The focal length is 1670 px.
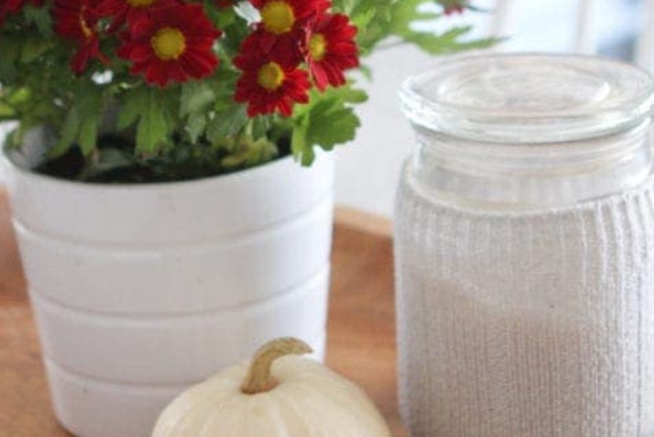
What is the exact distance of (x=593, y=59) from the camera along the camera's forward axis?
2.22 feet

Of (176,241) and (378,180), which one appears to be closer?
(176,241)

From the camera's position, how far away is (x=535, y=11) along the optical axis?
3517 mm

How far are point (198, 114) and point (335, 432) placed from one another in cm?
13

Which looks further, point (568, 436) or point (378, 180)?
point (378, 180)

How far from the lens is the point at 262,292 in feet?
2.35

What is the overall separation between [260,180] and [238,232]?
2cm

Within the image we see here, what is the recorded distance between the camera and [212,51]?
592 mm

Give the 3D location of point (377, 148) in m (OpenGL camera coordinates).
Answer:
(0.03, 0.05, -1.09)

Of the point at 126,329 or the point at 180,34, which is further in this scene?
the point at 126,329

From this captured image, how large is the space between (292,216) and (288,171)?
23 millimetres

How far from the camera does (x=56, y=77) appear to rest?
65 centimetres

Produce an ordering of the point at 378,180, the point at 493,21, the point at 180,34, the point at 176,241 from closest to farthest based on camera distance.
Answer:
1. the point at 180,34
2. the point at 176,241
3. the point at 378,180
4. the point at 493,21

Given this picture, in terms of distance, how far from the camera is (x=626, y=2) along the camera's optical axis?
142 inches

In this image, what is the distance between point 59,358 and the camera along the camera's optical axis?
740mm

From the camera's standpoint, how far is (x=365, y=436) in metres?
0.62

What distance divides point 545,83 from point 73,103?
19cm

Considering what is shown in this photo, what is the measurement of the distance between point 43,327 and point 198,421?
0.15 meters

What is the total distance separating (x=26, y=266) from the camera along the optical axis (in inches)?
29.1

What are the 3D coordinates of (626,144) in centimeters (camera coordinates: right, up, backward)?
(11, 3, -63)

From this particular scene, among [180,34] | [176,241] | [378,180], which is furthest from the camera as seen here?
[378,180]

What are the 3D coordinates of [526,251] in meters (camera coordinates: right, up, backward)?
(0.07, -0.01, -0.61)

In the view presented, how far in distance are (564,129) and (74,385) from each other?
0.26 meters
